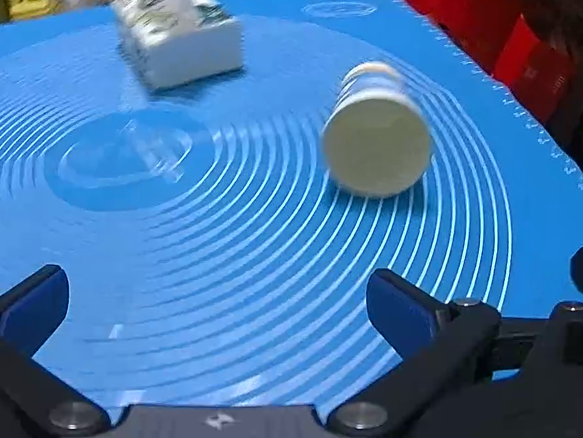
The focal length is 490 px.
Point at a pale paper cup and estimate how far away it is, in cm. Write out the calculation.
Pixel: (377, 134)
Endpoints: (324, 161), (418, 106)
Span in the image = √((418 − 324)² + (161 − 106)²) = 109 px
Real span ≈ 6.5 cm
Distance = focal length × real span ÷ span in the image = 490 × 6.5 ÷ 109 = 29.2 cm
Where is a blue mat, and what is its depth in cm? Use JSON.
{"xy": [220, 251], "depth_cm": 27.6}
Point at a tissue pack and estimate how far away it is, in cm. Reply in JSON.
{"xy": [177, 34], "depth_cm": 40.5}
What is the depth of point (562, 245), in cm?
24.7
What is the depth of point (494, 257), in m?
0.250
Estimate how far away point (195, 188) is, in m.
0.322
